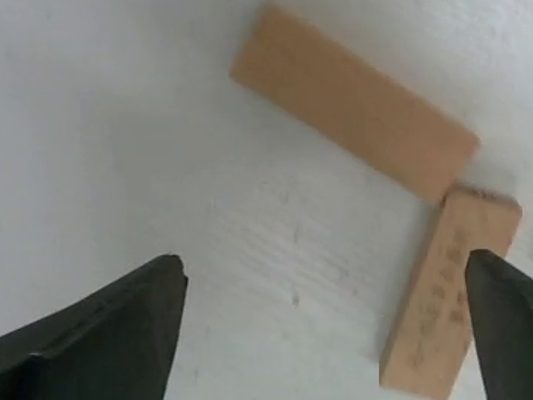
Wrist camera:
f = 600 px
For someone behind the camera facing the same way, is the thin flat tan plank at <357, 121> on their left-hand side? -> No
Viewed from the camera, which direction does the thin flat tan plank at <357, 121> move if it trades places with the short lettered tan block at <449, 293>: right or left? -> Right
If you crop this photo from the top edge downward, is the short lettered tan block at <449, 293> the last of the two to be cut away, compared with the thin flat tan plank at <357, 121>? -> Yes
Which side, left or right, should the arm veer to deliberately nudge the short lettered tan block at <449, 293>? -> Right
